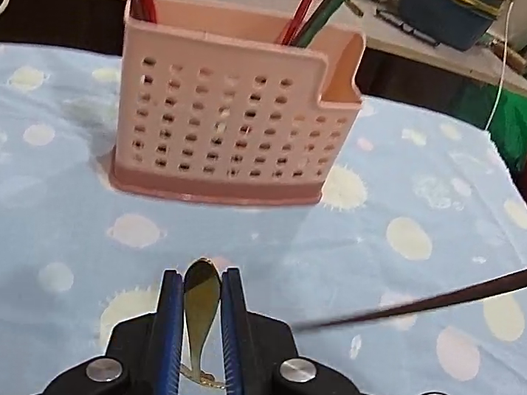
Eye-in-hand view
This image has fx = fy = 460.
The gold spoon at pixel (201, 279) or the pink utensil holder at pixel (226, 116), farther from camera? The pink utensil holder, I'd say.
